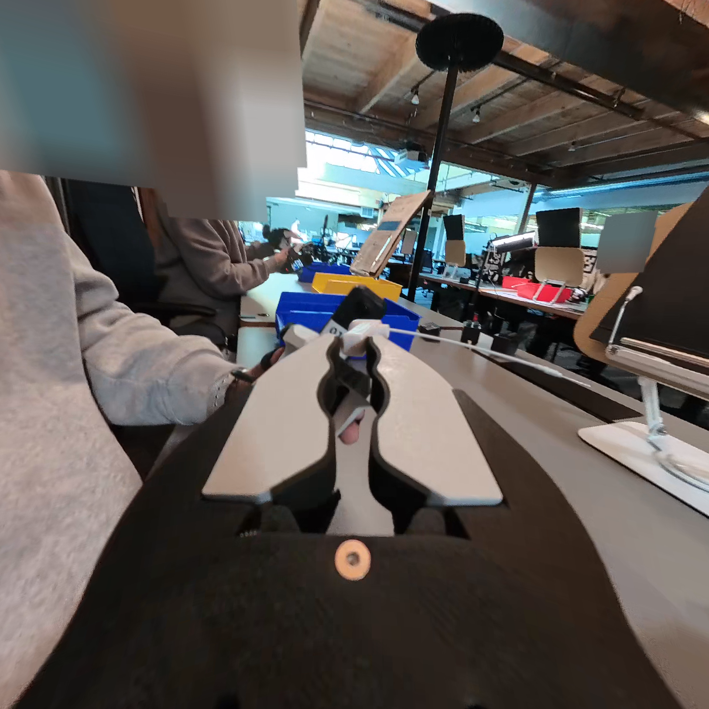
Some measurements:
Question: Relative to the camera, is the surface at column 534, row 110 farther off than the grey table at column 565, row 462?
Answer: yep

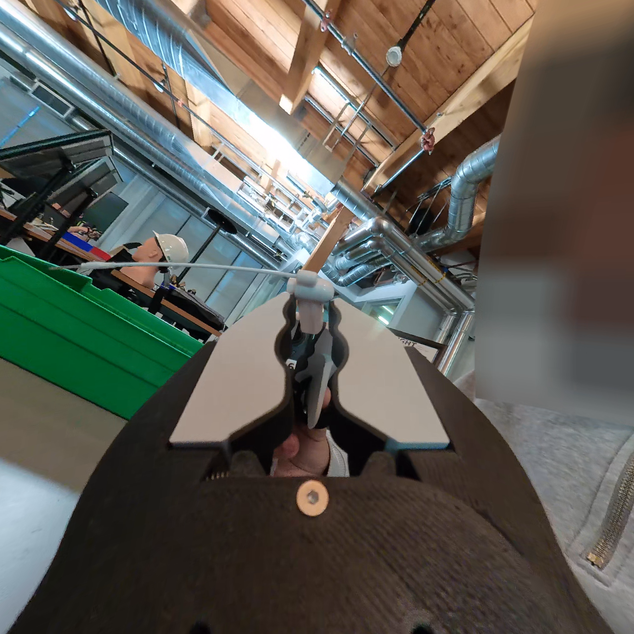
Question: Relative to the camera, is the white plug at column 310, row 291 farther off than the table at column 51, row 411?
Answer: nope

